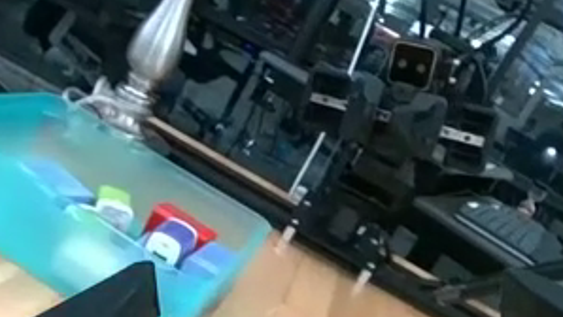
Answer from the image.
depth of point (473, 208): 1113mm.
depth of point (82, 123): 616mm.
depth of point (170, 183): 612mm.
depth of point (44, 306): 397mm.
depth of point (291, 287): 623mm.
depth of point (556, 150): 3590mm.
